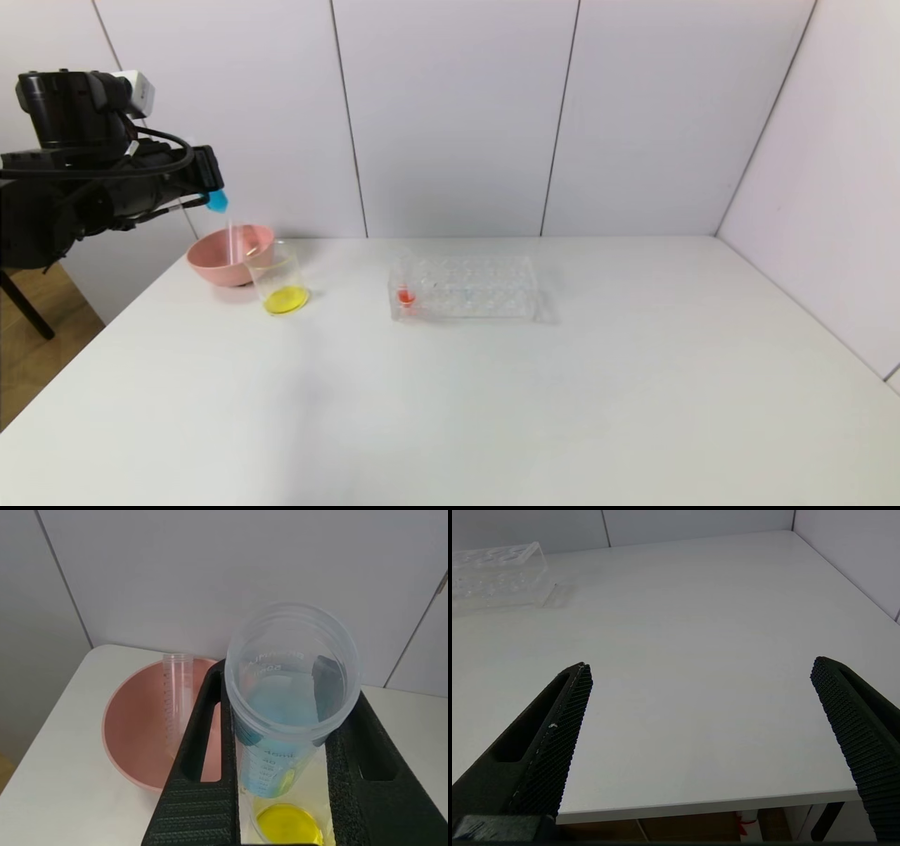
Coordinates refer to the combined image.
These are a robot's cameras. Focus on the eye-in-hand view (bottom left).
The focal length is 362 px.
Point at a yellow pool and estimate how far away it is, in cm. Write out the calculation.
Position in the image: (289, 826)
Opposite edges: (257, 822), (318, 826)
Apparent span = √((318 - 257)² + (826 - 822)²) = 61 px
Real span ≈ 6.1 cm
Depth = focal length · real span / apparent span = 362 · 6.1 / 61 = 36.2 cm
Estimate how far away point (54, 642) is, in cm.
52.0
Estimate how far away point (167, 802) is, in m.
0.075
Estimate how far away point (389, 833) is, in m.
0.066
